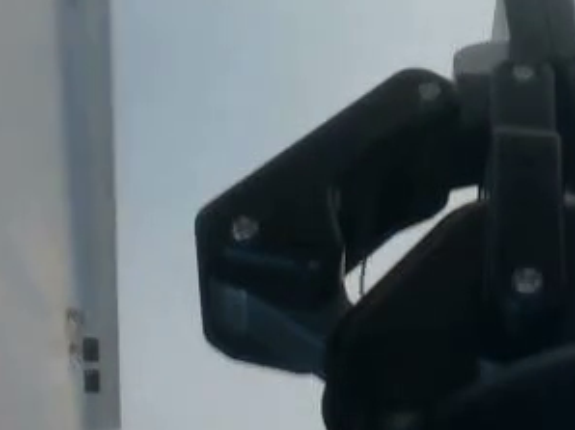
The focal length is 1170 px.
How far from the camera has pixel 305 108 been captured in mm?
528

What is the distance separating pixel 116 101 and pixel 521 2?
1.139ft

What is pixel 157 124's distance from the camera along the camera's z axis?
1.770ft

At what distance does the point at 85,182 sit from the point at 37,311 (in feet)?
0.315

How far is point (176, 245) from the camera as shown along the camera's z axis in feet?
1.920

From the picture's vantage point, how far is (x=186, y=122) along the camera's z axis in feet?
1.763

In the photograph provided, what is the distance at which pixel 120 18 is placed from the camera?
1.662 ft

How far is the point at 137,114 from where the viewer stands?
53.7cm

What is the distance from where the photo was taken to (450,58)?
0.504 metres

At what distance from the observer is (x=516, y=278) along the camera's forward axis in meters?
0.139

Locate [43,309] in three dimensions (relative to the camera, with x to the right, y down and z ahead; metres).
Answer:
(-0.126, 0.049, 0.625)

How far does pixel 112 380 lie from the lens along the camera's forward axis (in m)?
0.646

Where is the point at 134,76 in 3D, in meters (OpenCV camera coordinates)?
(-0.067, -0.061, 0.524)

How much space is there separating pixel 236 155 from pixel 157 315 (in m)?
0.113

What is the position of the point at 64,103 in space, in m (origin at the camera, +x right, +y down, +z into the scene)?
(-0.100, -0.050, 0.539)
